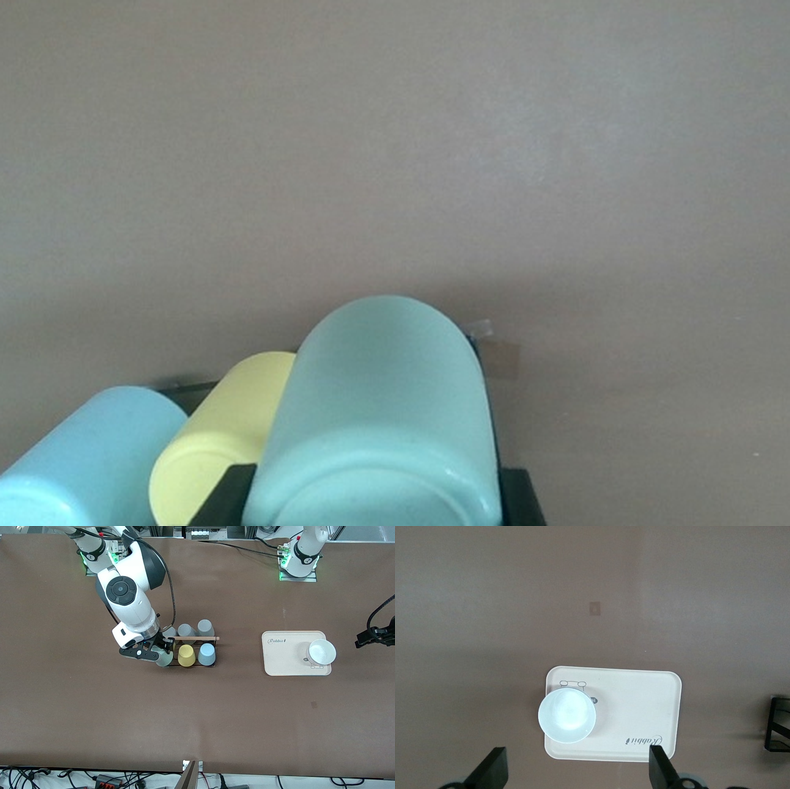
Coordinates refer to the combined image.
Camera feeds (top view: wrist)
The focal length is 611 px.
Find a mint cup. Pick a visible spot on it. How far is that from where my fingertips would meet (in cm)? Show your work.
Where the fingertips would meet: at (381, 496), depth ≈ 16.4 cm
Mint cup: at (373, 479), depth ≈ 12.0 cm
Forward = object depth - fingertip depth = 12.0 - 16.4 = -4.4 cm
Right of the fingertips ≈ 0.1 cm
Down from the fingertips ≈ -1.9 cm
Straight-line distance = √(forward² + right² + down²) = √((-4.4)² + 0.1² + (-1.9)²) = 4.8 cm
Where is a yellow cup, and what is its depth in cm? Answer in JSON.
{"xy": [222, 438], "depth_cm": 24.4}
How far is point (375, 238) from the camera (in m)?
0.387
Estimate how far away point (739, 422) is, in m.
0.379
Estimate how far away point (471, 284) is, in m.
0.385
